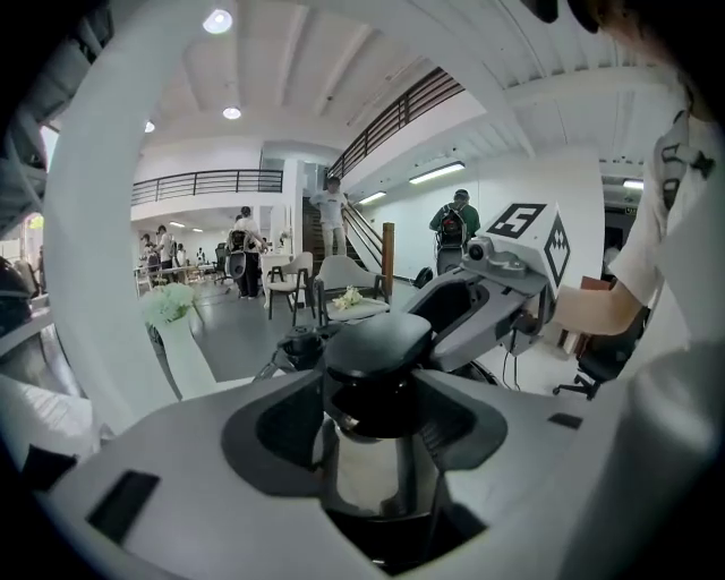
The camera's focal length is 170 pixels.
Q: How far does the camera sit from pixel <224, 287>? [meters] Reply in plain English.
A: Looking through the camera, pixel <224, 287> is about 3.502 m away.
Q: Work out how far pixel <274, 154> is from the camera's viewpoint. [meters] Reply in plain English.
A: The depth of pixel <274, 154> is 4.695 m.
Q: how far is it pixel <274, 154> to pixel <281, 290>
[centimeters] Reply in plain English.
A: The actual distance between pixel <274, 154> and pixel <281, 290> is close to 606.8 cm.
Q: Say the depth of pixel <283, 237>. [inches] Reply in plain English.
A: From the lens, pixel <283, 237> is about 90.1 in away.
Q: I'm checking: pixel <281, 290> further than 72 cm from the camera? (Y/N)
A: Y
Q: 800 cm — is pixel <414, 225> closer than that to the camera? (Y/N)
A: Y
